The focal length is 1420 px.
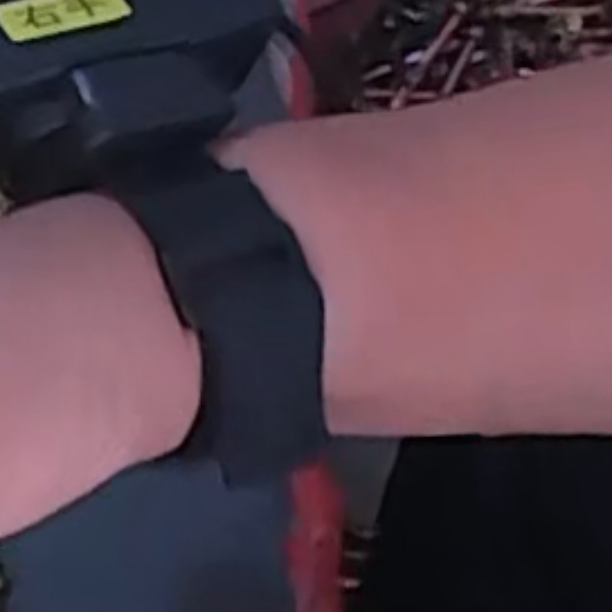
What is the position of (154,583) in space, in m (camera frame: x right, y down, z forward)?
(-0.035, 0.063, 0.327)

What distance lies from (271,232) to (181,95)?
0.03 metres

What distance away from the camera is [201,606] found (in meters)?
0.33

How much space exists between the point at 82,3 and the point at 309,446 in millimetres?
92

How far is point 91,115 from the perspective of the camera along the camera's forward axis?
0.807ft

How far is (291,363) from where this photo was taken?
0.826 feet

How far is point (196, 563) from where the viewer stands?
13.14 inches

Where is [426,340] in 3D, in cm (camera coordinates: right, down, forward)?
(2.2, 0.6, 26.9)

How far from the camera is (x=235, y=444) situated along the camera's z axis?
25.7 centimetres

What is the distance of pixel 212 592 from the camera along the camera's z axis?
1.097 feet

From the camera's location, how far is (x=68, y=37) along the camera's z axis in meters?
0.26

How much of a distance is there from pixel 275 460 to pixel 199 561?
0.08m

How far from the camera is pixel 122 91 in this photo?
0.825ft

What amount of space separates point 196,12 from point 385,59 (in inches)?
34.10

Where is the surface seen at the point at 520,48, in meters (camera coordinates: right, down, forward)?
(0.164, -0.197, 1.083)

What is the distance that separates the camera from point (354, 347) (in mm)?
262
